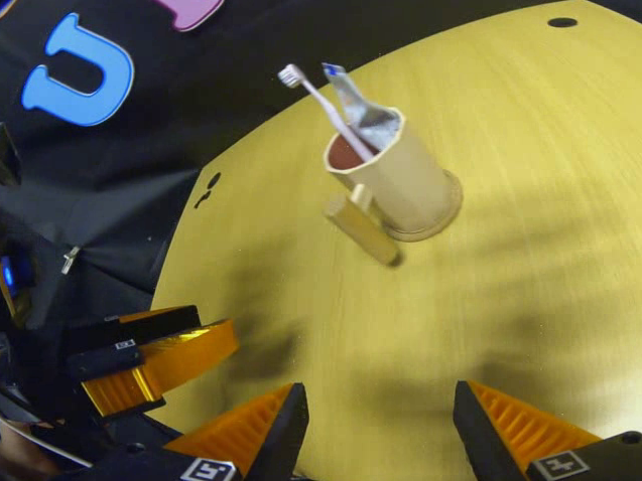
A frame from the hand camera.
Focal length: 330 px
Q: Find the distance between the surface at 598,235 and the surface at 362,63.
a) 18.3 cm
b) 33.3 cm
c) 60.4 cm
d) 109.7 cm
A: c
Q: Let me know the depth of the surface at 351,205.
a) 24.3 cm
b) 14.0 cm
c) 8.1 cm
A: a
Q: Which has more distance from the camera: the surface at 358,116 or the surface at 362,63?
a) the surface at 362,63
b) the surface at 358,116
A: a
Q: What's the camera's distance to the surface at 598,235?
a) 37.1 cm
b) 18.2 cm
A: b
